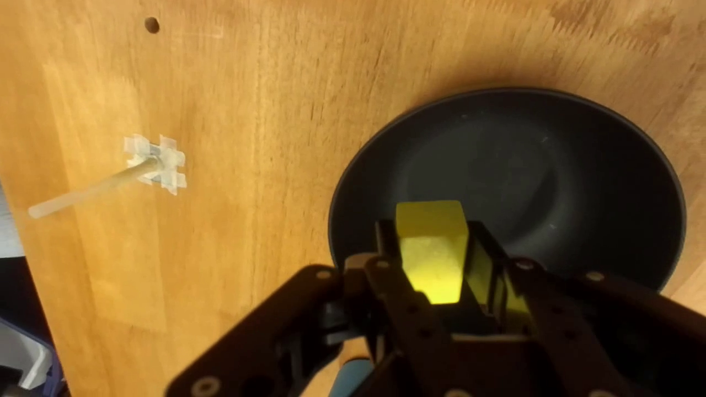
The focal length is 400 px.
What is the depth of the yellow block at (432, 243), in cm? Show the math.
True size ≈ 4.1 cm
Edges: (430, 201), (435, 303)
Apparent size = √((435 - 430)² + (303 - 201)²) = 102 px
Distance = focal length · true size / apparent size = 400 · 4.1 / 102 = 16.1 cm
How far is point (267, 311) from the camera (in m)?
0.103
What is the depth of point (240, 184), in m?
0.300
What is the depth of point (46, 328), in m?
1.047
